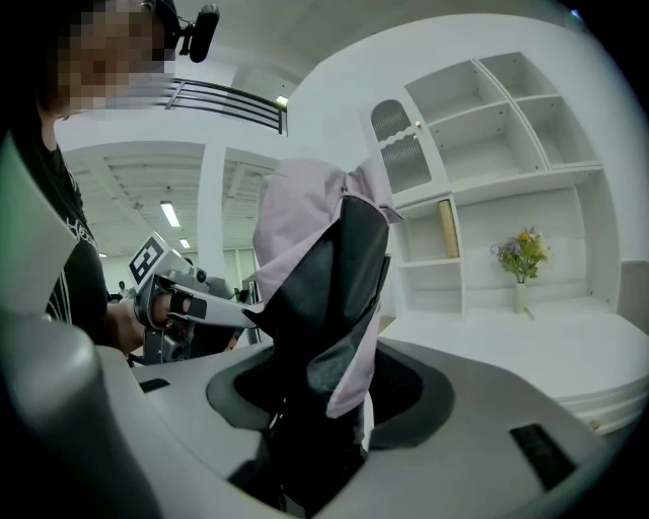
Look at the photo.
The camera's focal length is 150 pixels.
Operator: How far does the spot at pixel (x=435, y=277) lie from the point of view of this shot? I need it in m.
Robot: 0.733
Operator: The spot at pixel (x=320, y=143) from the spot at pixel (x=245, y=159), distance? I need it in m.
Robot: 0.913
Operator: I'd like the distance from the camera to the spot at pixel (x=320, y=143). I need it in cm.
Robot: 131.3
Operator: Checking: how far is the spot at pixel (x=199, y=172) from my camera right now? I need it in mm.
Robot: 1661
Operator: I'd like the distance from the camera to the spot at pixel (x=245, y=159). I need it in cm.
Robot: 149.0
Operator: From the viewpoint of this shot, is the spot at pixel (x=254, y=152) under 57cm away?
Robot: no
